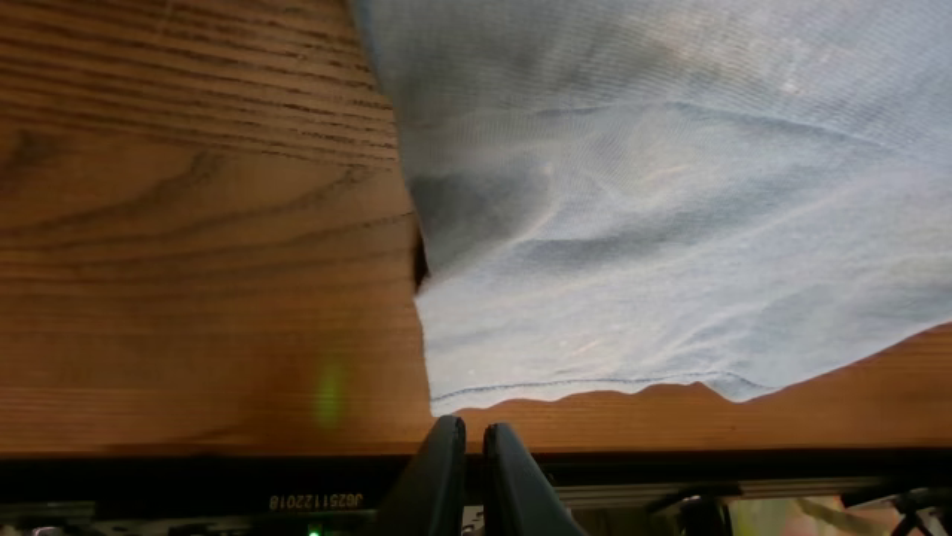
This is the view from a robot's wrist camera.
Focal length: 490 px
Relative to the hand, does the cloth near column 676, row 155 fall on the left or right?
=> The cloth near column 676, row 155? right.
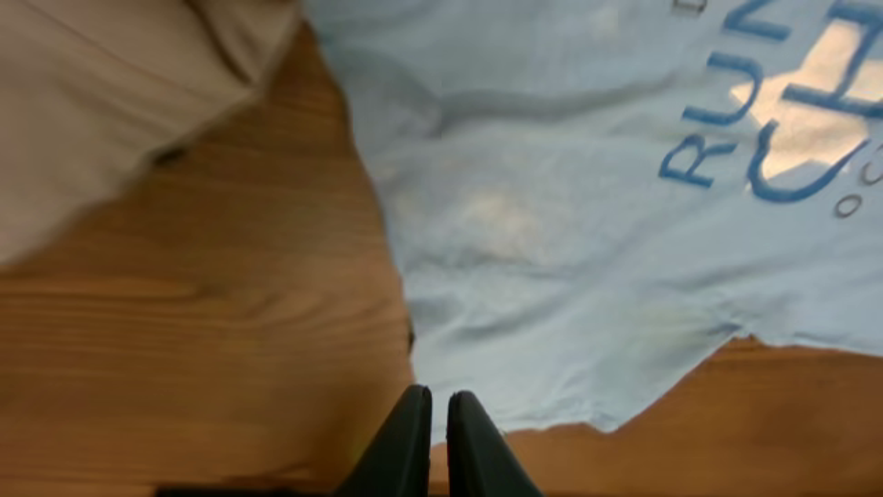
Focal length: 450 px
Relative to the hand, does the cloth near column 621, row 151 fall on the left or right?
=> The cloth near column 621, row 151? right.
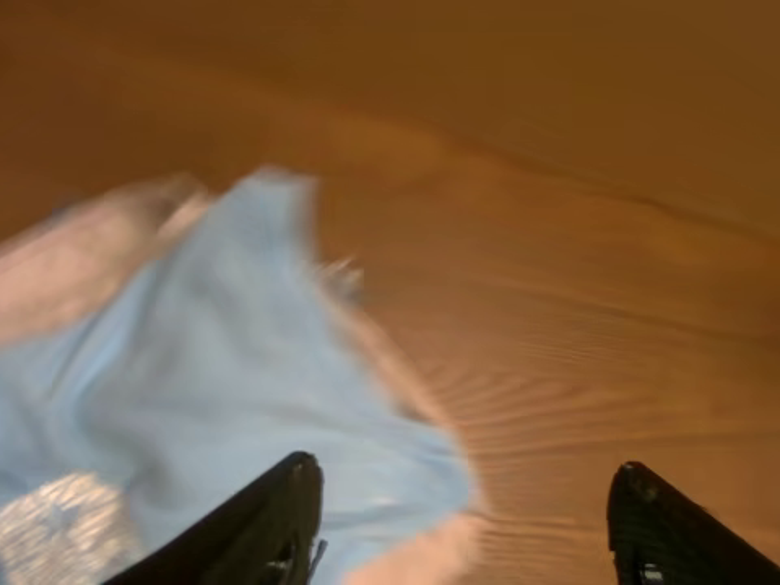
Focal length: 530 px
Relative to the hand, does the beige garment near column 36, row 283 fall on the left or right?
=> The beige garment near column 36, row 283? left.
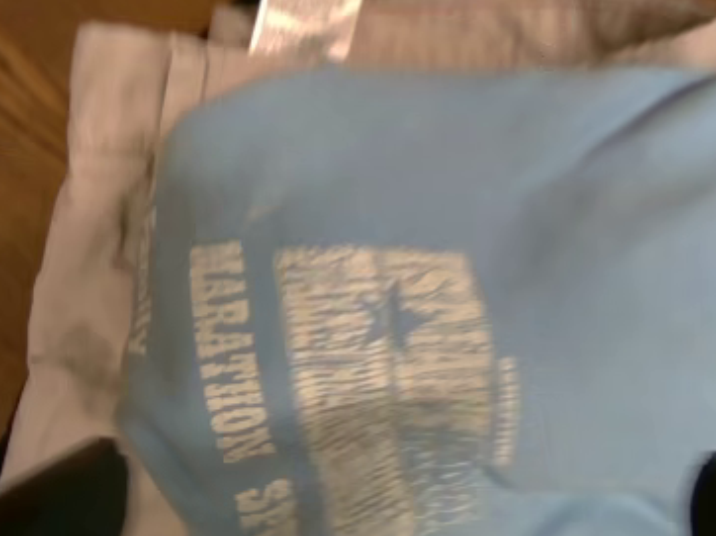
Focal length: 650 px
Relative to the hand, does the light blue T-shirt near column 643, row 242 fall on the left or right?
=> The light blue T-shirt near column 643, row 242? right.
